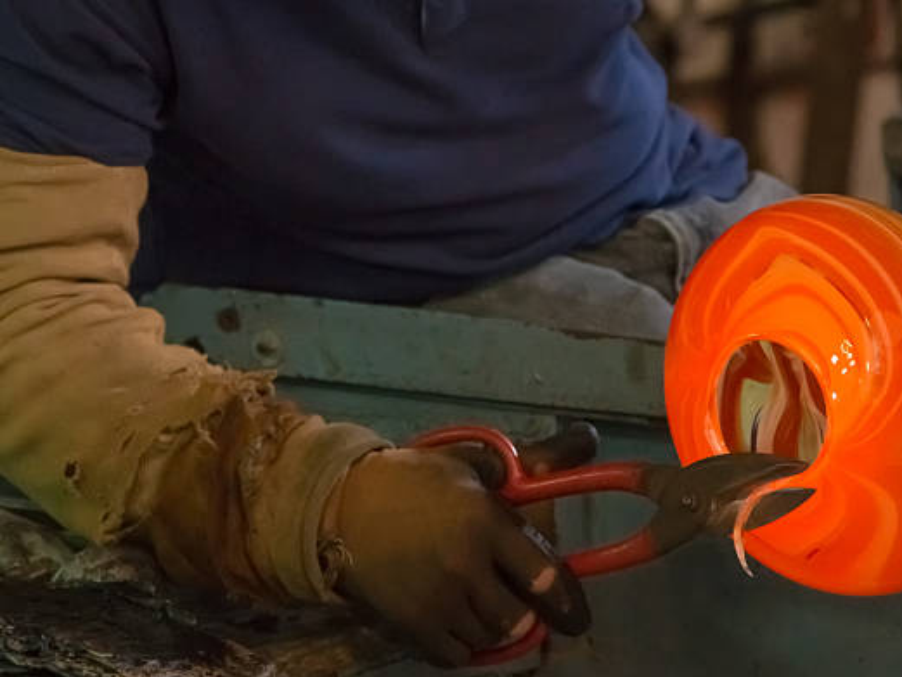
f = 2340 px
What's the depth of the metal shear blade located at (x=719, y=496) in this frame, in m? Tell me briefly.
About 1.20 meters.
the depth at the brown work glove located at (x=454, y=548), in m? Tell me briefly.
Close to 1.27 meters.
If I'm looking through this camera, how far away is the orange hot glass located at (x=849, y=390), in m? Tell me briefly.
Estimated at 1.13 meters.
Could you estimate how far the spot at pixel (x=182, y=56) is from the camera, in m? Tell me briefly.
Around 1.49 meters.
